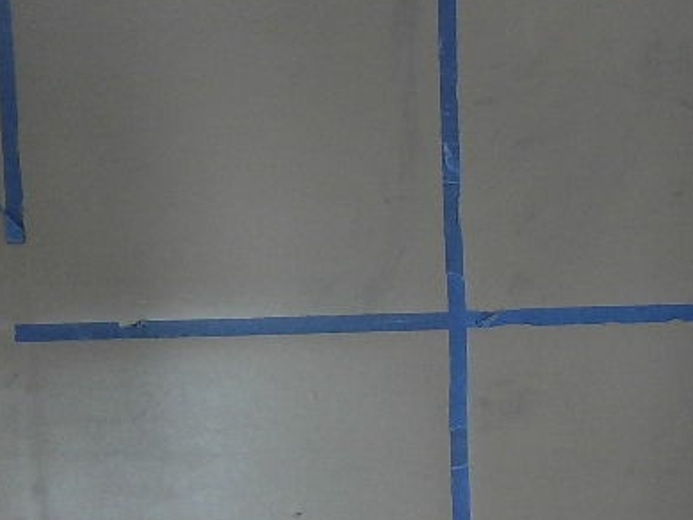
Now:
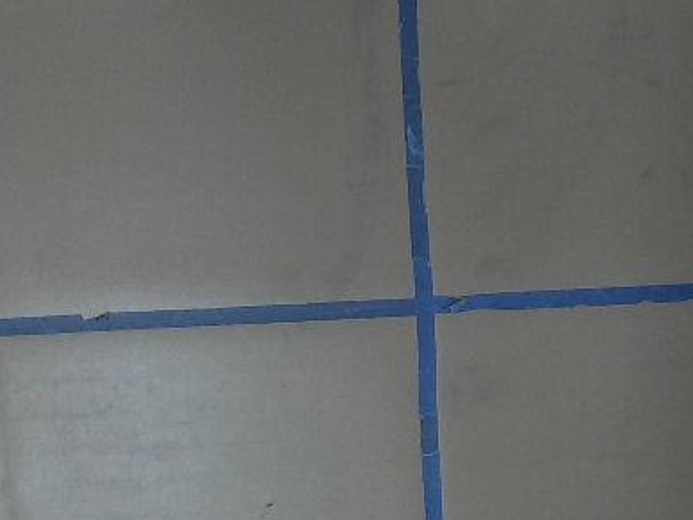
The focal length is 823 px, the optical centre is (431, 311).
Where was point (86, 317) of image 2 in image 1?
[123, 325]
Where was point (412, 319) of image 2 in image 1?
[444, 333]
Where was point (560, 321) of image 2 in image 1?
[591, 337]
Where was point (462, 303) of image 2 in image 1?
[494, 318]
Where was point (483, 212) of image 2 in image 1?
[517, 229]
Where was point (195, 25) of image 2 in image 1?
[238, 40]
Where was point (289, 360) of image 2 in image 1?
[322, 371]
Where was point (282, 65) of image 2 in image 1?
[322, 80]
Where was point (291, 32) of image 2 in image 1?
[332, 49]
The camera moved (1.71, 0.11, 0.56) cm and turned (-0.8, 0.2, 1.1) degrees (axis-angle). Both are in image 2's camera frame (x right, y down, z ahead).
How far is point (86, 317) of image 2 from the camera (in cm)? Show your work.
Same point in image 1: (123, 325)
Lens distortion: small
Corrected for the turn = (123, 325) rotated by (0.8, -0.2, -1.1) degrees = (120, 319)
Shift in x = 120 − 86 = 34 px
Pixels from centre = 120 − 431 = -311 px
Depth = (focal length × move right − pixels from centre × move ahead) / shift = (823 × 1.71 − (-311) × 0.56) / 34 = (1407.33 − (-174.16)) / 34 = 1581.49 / 34 = 46.5 cm
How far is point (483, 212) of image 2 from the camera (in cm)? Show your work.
Same point in image 1: (517, 229)
Lens distortion: small
Corrected for the turn = (517, 229) rotated by (0.8, -0.2, -1.1) degrees = (513, 216)
Shift in x = 513 − 483 = 30 px
Pixels from centre = 513 − 431 = 82 px
Depth = (focal length × move right − pixels from centre × move ahead) / shift = (823 × 1.71 − 82 × 0.56) / 30 = (1407.33 − 45.92) / 30 = 1361.41 / 30 = 45.4 cm
